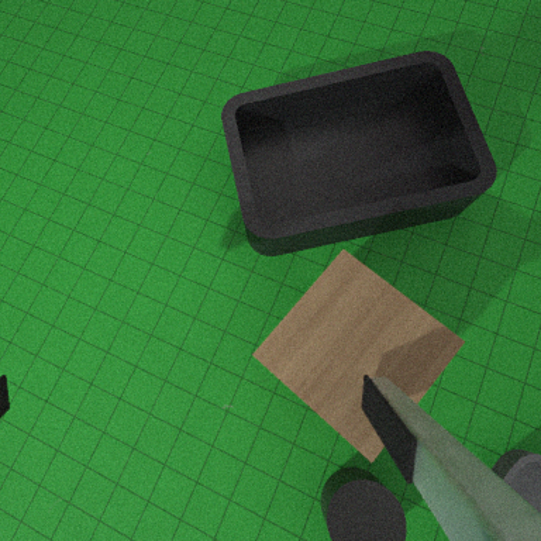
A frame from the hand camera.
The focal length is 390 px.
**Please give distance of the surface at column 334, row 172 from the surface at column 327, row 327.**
4 inches

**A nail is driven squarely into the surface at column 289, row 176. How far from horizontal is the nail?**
90 deg

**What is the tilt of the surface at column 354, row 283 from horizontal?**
0 deg

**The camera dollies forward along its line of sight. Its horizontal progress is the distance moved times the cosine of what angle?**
75 deg

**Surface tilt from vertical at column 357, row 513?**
90 deg

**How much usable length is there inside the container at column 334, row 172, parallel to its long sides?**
4 inches

